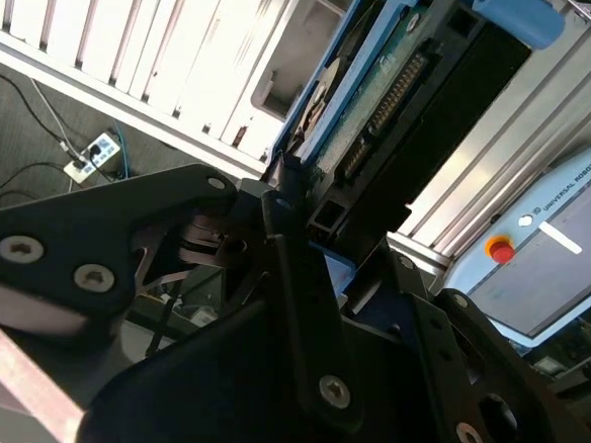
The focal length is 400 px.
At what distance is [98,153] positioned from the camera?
4.588ft

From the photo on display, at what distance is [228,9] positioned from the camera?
1.406 ft

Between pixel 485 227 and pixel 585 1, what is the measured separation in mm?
290

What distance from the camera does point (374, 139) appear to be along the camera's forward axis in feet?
0.356

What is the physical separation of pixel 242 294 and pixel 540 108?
51.1 cm

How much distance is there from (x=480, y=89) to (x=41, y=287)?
101mm

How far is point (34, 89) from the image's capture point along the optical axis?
1312mm

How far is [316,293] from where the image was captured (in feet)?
0.278

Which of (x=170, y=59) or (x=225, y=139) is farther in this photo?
(x=225, y=139)

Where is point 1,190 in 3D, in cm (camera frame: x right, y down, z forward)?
(-111.9, -11.8, 151.5)

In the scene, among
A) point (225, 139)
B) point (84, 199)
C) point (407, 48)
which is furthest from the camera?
point (225, 139)

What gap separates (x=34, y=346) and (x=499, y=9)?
0.111m

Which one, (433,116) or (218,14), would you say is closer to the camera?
(433,116)

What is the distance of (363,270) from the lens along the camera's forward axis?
130 millimetres

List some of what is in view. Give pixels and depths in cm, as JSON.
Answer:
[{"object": "disk", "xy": [400, 92], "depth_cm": 10.3}]

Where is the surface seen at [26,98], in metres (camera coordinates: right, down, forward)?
(-0.897, -0.411, 1.329)

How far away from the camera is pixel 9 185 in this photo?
4.924ft

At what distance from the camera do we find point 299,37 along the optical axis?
43.3 cm
